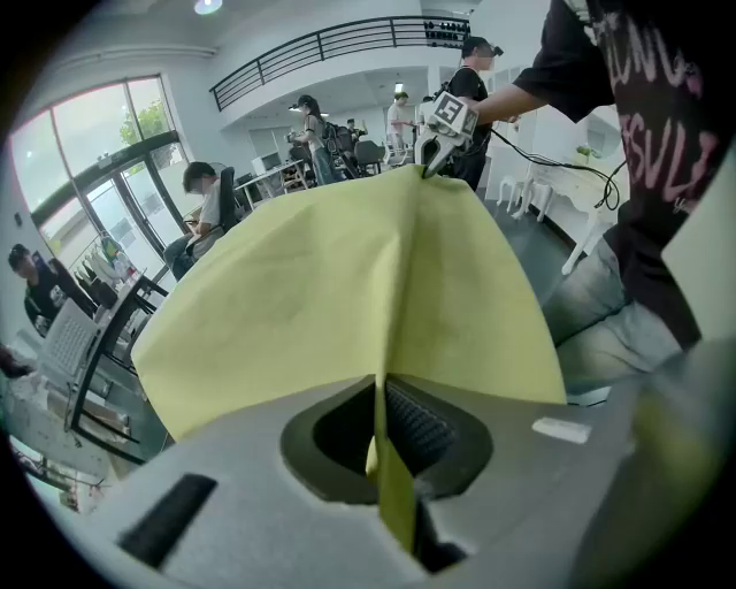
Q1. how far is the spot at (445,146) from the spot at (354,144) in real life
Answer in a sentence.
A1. The 3D distance between the spot at (354,144) and the spot at (445,146) comes to 3.31 m.

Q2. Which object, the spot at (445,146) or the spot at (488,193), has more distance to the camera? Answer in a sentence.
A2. As for the spot at (445,146) and the spot at (488,193), the farther away is the spot at (488,193).

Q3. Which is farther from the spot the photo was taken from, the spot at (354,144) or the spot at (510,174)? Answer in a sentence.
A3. From the camera's viewpoint, the farther of the spot at (354,144) and the spot at (510,174) is the spot at (354,144).

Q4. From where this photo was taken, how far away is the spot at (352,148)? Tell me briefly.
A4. The scene depth at the spot at (352,148) is 2.65 m.

